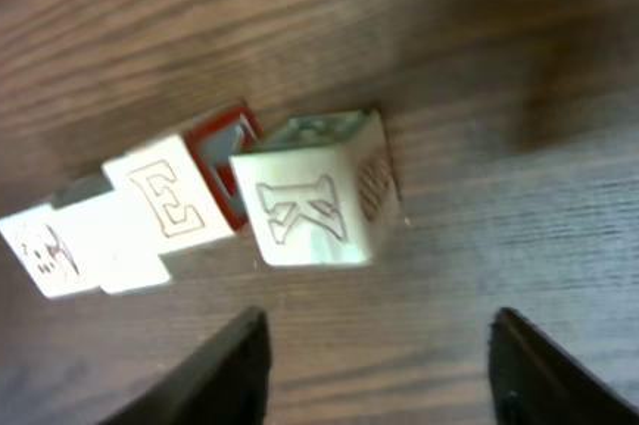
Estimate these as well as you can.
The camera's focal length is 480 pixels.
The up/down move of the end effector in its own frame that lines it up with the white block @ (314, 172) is 2.5 cm up.
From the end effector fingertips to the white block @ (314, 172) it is 3.6 cm.
